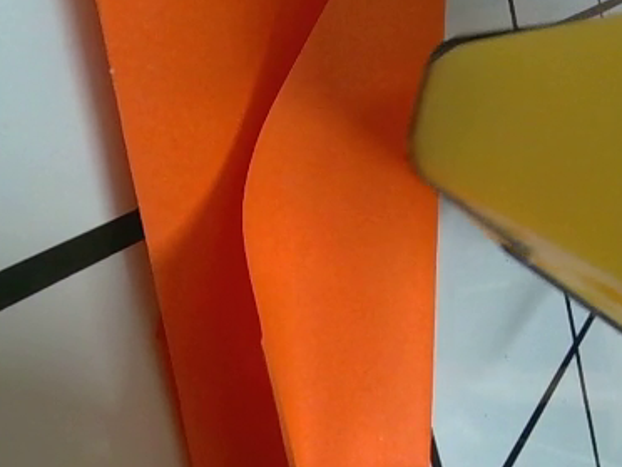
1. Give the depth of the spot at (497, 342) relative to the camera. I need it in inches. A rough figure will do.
Roughly 7 in.
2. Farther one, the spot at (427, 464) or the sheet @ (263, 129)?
The spot at (427, 464).
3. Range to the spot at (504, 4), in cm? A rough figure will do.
Roughly 19 cm.
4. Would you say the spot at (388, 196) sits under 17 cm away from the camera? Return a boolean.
True
